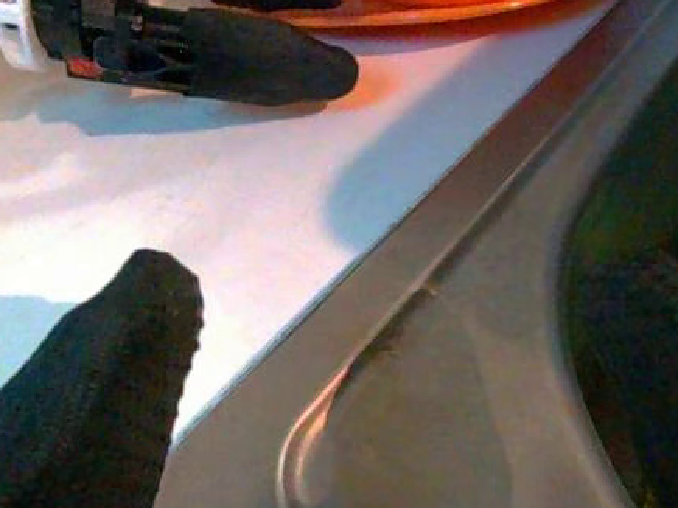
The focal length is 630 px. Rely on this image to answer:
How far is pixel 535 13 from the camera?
261mm

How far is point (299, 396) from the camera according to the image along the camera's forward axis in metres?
0.139

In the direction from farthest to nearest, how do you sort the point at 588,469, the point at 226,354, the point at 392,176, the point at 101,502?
the point at 392,176 → the point at 226,354 → the point at 588,469 → the point at 101,502

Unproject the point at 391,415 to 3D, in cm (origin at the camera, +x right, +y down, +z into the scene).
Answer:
(1.1, 3.5, 13.4)

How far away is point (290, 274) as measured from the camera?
0.575 feet

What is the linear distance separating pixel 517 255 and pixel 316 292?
0.055 m

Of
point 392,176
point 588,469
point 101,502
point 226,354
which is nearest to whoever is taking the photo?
point 101,502

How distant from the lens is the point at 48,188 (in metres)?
0.225

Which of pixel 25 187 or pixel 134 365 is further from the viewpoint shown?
pixel 25 187

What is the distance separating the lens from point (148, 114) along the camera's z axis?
250 millimetres

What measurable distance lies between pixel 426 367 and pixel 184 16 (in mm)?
142

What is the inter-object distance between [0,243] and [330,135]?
11.7 centimetres

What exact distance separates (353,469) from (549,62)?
0.577 ft

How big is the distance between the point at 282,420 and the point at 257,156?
110 mm

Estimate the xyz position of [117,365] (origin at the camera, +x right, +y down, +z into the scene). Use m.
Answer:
(-0.025, 0.013, 0.072)

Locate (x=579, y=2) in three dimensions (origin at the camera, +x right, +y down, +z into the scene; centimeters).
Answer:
(10.4, -10.9, 26.3)

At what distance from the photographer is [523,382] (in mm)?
136

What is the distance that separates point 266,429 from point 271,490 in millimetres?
13

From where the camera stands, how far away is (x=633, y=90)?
216 mm

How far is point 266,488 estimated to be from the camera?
0.126 m

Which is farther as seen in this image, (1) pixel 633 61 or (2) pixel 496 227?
(1) pixel 633 61

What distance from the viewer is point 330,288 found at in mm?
169
